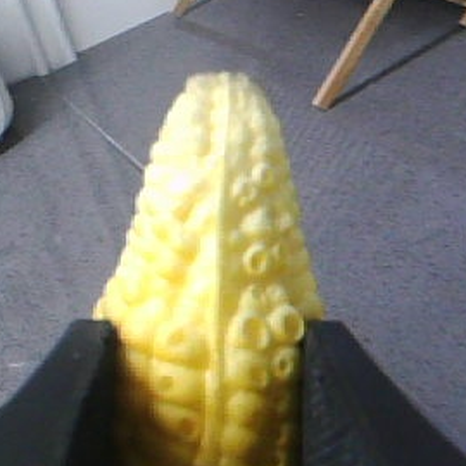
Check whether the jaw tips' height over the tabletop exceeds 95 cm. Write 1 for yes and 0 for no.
0
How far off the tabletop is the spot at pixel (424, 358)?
about 0.0 cm
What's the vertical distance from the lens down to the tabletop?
about 49.9 cm
